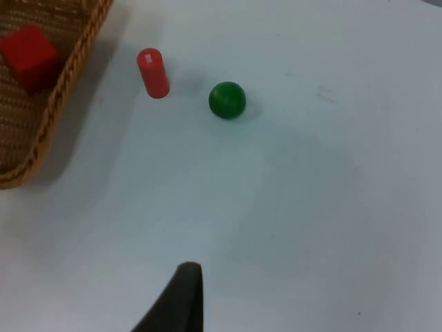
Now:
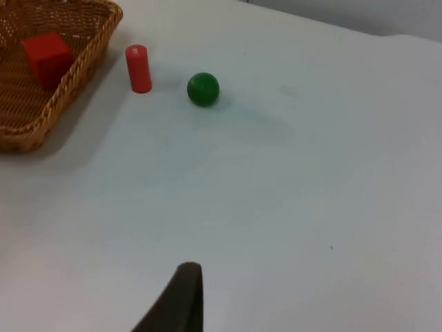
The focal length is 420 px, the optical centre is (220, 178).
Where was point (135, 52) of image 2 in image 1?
[149, 61]
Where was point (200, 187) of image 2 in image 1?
[224, 230]
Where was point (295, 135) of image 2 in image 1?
[331, 159]
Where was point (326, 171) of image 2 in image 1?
[363, 210]
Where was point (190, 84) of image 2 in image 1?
[212, 95]
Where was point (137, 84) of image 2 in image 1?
[152, 89]
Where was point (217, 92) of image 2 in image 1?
[243, 104]
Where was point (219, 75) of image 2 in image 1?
[247, 68]
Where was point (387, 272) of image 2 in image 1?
out of view
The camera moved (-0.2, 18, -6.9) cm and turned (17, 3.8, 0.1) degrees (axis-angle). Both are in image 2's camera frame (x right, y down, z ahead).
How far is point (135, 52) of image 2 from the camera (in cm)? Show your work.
Same point in image 1: (149, 61)
Lens distortion: small
Without the rotation = (149, 61) rotated by (-17, -3.8, -0.1) degrees = (123, 188)
Shift in y = 188 - 52 = 136 px
Pixels from centre = 188 - 178 = 10 px
Depth = (focal length * move down - pixels from centre * move ahead) / shift = (420 * 18 - 10 * (-6.9)) / 136 = (7560 - (-69)) / 136 = 7629 / 136 = 56.1 cm
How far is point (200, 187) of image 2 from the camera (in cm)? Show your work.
Same point in image 1: (224, 230)
Lens distortion: small
Without the rotation = (224, 230) rotated by (-17, -3.8, -0.1) degrees = (195, 366)
Shift in y = 366 - 187 = 179 px
Pixels from centre = 366 - 178 = 188 px
Depth = (focal length * move down - pixels from centre * move ahead) / shift = (420 * 18 - 188 * (-6.9)) / 179 = (7560 - (-1297.2)) / 179 = 8857.2 / 179 = 49.5 cm
